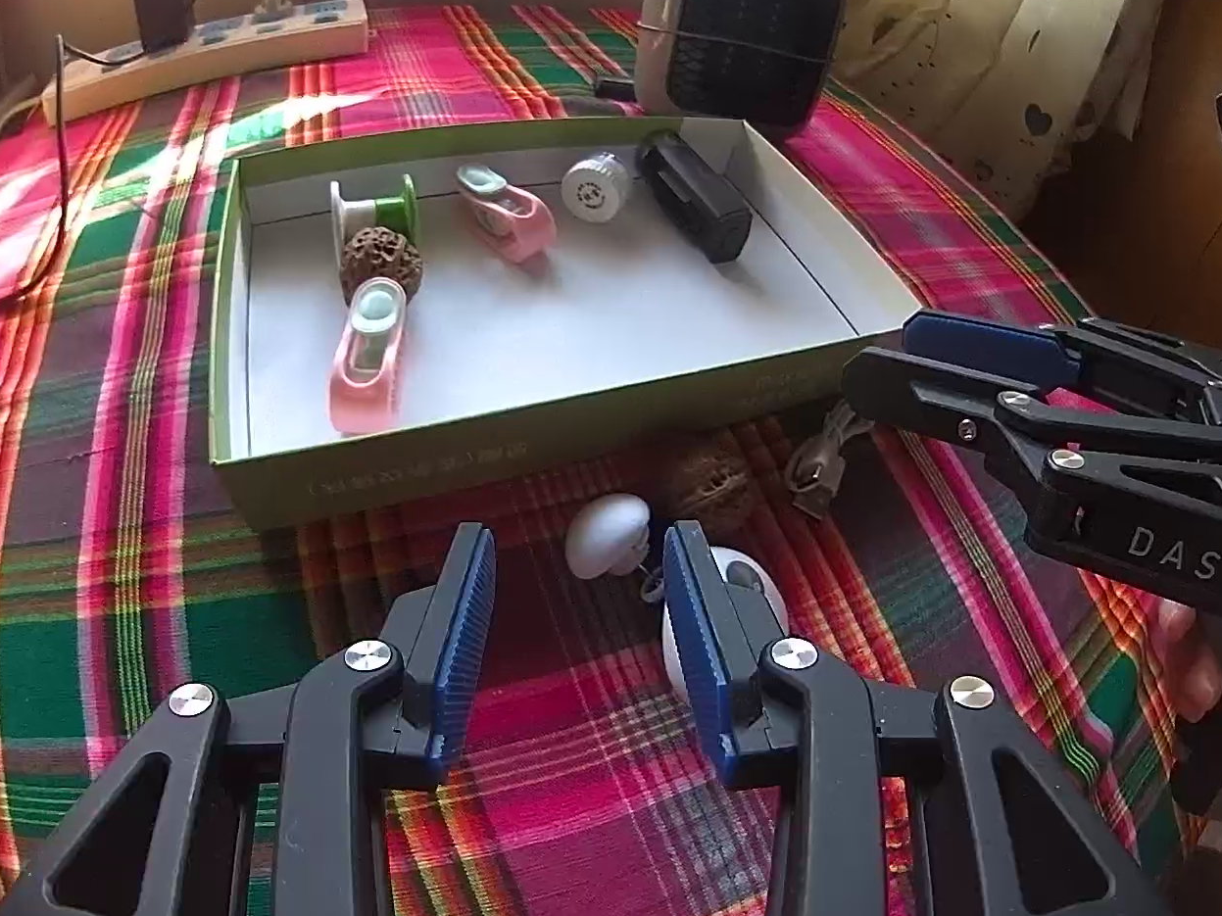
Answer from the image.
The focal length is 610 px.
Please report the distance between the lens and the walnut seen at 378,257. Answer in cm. approx. 18.7 cm
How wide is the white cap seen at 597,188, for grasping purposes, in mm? approx. 30 mm
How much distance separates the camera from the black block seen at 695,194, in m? approx. 0.243 m
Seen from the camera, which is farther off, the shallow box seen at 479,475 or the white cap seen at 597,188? the white cap
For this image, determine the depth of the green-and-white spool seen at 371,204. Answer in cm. approx. 20.4 cm
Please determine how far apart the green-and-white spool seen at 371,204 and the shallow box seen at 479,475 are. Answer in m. approx. 0.110 m
